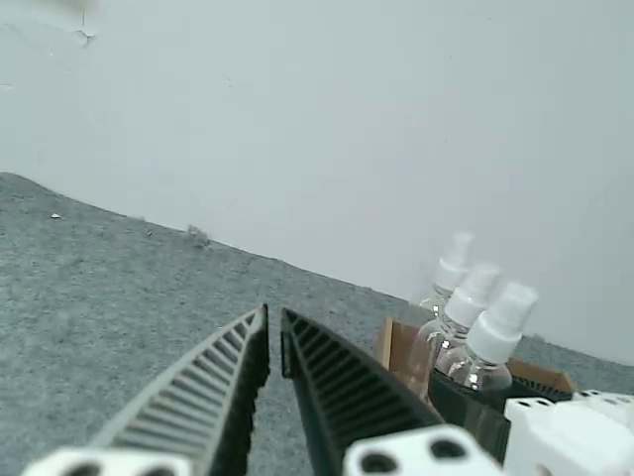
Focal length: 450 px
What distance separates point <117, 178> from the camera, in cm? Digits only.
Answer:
52.0
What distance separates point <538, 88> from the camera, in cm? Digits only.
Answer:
40.7
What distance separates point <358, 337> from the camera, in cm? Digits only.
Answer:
43.2
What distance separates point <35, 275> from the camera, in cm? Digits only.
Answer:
40.2
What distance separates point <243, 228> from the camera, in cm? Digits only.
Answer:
52.0
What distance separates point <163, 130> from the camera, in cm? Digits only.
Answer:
48.6
